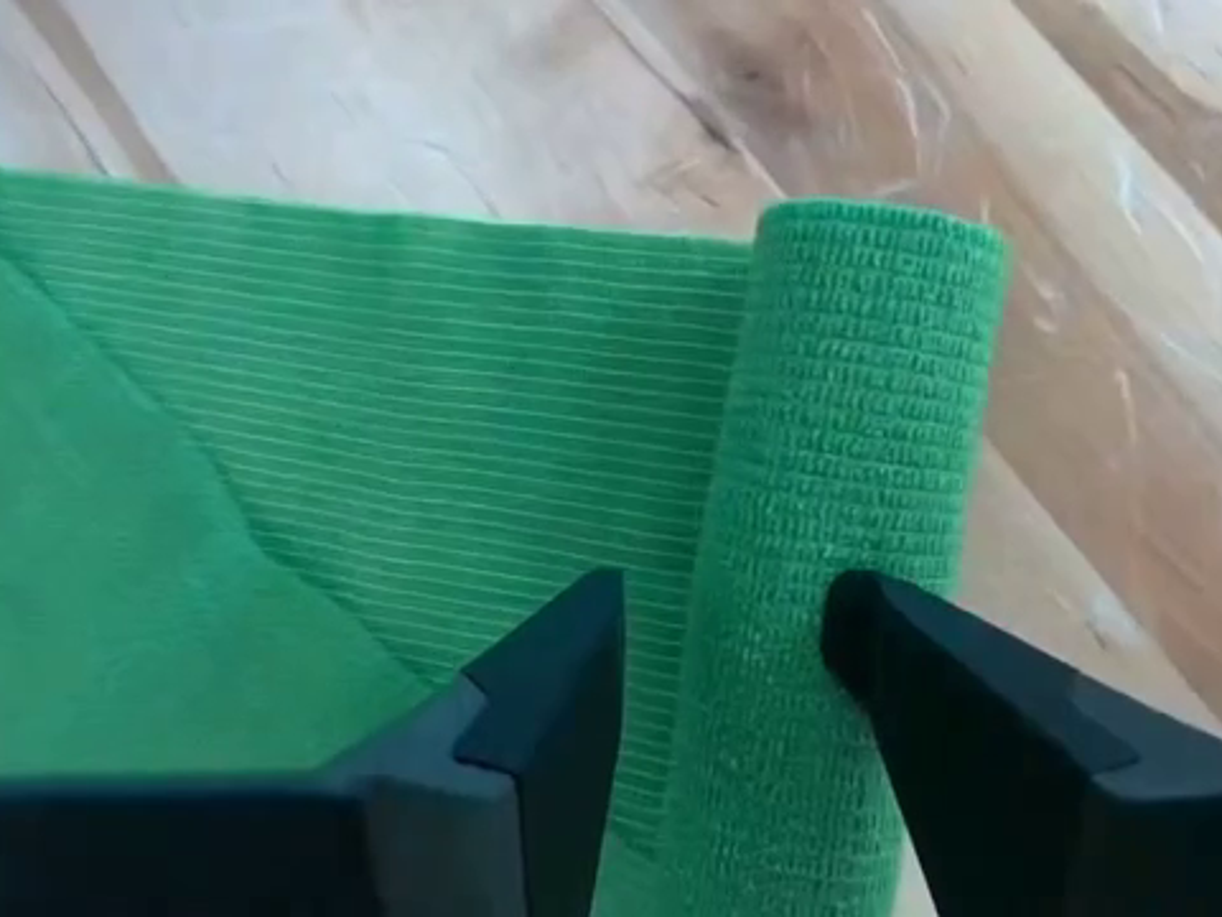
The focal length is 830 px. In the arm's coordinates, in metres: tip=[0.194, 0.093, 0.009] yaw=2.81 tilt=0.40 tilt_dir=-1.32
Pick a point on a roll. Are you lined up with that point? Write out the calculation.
Roll: at (823, 533)
Going straight down, the gripper lands at: (752, 600)
Offset right in the picture ~ 0.009 m
Offset up in the picture ~ 0.010 m
Picture right, in the arm's axes = (cos(yaw), sin(yaw)) = (cos(2.81), sin(2.81)) = (-0.946, 0.326)
Picture up, in the arm's axes = (-sin(yaw), cos(yaw)) = (-0.326, -0.946)
Move = offset right * picture right + offset up * picture up = 0.009 * (-0.946, 0.326) + 0.010 * (-0.326, -0.946) = (-0.012, -0.007) m
Goal = tip + move = (0.194, 0.093) + (-0.012, -0.007) = (0.182, 0.086) m
Length of the move = sqrt((-0.012)**2 + (-0.007)**2) = 0.014 m
Lined up (within 0.02 m)? 0.014 < 0.02, so yes
